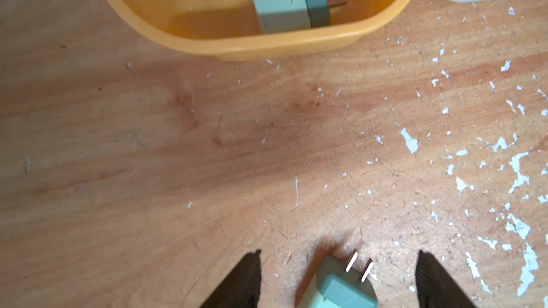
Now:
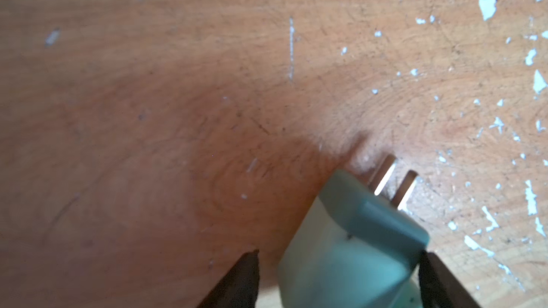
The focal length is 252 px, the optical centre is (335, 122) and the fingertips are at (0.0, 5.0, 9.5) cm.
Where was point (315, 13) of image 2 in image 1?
[308, 170]
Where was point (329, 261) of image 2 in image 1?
out of view
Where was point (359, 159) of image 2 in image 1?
[341, 248]
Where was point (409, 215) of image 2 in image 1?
[378, 282]
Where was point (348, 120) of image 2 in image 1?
[332, 225]
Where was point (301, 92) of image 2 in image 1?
[303, 213]
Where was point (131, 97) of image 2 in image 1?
[221, 227]
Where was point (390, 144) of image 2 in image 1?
[359, 237]
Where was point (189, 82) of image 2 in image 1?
[247, 216]
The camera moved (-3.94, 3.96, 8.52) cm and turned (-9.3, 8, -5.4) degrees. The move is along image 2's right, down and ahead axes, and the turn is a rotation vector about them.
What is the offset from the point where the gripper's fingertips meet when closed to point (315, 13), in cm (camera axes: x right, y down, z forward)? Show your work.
In image 1: (308, 170)
Lens distortion: small, but non-square pixels can throw off triangulation
Depth by eye ≈ 9.8 cm
Right of the camera ≈ -0.8 cm
Down from the camera ≈ -3.9 cm
From the fingertips = (right, down, depth) − fingertips = (-0.8, -3.9, 9.8) − (0.0, 5.0, 9.5) = (-0.8, -8.9, 0.3) cm
Between the fingers? no
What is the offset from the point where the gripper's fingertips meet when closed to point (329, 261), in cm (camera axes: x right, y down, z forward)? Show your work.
In image 1: out of view, so can't triangulate
Depth by eye ≈ 8.0 cm
Right of the camera ≈ -0.2 cm
Down from the camera ≈ 4.2 cm
From the fingertips = (right, down, depth) − fingertips = (-0.2, 4.2, 8.0) − (0.0, 5.0, 9.5) = (-0.2, -0.8, -1.5) cm
Between the fingers? maybe
